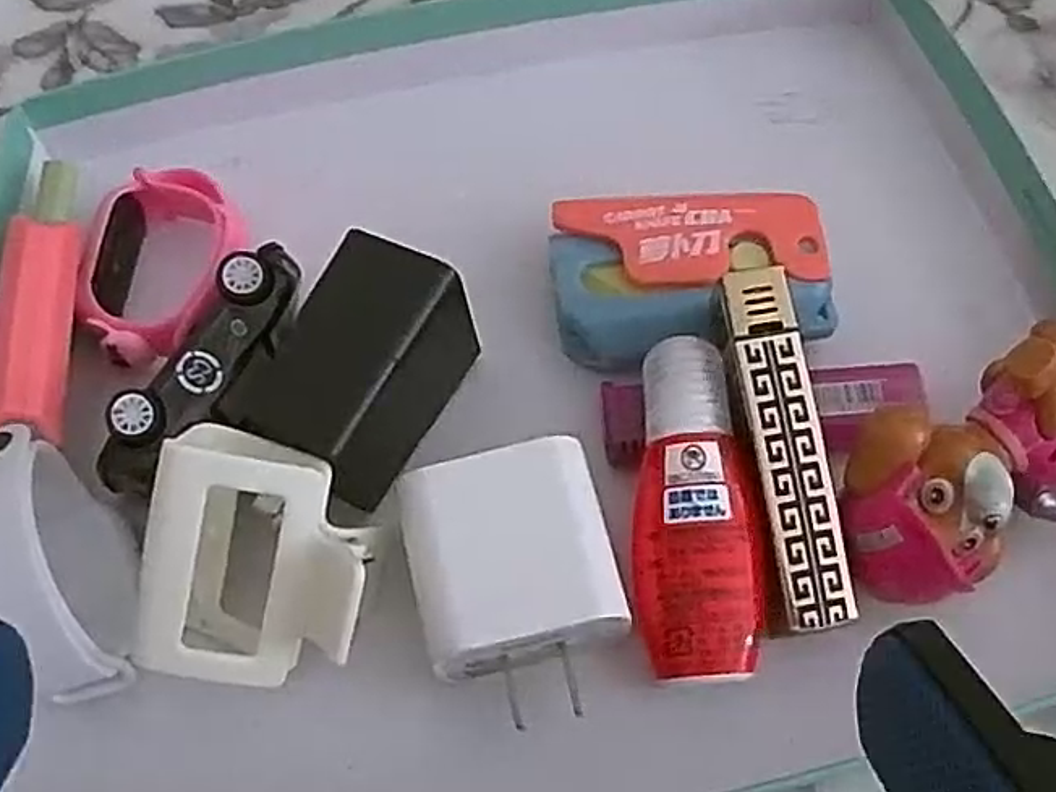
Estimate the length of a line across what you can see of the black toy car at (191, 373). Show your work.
Real size ≈ 7.2 cm
Opposite edges: (104, 483), (287, 254)
Apparent size = √((287 − 104)² + (483 − 254)²) = 293 px
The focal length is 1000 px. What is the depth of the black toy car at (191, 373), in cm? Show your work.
Distance = focal length × real size ÷ apparent size = 1000 × 7.2 ÷ 293 = 24.6 cm
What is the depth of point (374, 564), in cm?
22.5
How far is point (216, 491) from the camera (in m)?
0.195
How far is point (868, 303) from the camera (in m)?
0.248
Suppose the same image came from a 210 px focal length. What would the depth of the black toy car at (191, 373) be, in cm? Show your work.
Distance = focal length × real size ÷ apparent size = 210 × 7.2 ÷ 293 = 5.2 cm
